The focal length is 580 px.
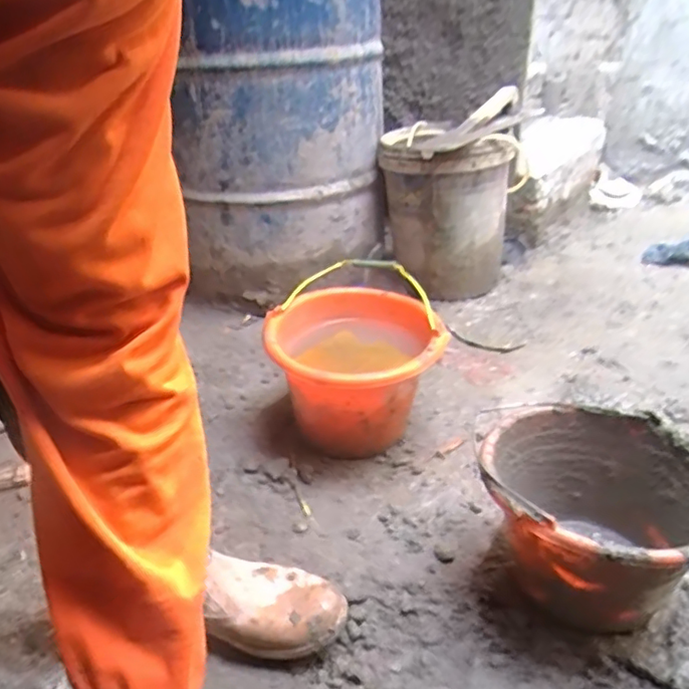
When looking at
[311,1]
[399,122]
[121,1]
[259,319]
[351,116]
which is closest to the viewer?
[121,1]

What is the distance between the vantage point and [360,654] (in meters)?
0.629

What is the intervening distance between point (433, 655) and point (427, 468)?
0.315 metres

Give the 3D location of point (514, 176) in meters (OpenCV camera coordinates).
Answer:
(0.403, -0.398, 1.373)

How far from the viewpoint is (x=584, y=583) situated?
56.9 centimetres

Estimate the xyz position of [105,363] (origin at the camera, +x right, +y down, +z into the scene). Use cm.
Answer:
(-11.4, 0.9, 27.6)

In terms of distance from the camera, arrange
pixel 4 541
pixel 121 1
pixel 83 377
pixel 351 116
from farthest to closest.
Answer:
pixel 351 116 → pixel 4 541 → pixel 83 377 → pixel 121 1

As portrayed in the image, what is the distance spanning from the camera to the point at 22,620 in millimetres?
681

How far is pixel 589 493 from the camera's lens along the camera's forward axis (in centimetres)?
71.7

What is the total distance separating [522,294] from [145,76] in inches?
49.85

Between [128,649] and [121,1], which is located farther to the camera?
[128,649]

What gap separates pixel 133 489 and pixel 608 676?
538 mm

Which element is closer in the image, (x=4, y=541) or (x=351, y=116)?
(x=4, y=541)

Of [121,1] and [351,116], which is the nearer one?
[121,1]

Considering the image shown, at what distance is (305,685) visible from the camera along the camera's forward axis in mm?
594

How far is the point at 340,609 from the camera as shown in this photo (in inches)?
24.20

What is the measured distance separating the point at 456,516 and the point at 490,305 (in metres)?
0.696

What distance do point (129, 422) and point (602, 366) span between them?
3.397 ft

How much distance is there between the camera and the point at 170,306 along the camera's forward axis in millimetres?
295

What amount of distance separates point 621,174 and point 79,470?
220.4 cm

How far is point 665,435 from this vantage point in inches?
25.52

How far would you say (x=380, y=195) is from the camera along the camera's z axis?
146.2 cm

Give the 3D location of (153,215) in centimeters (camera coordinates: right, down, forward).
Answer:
(-8.9, -6.0, 27.1)
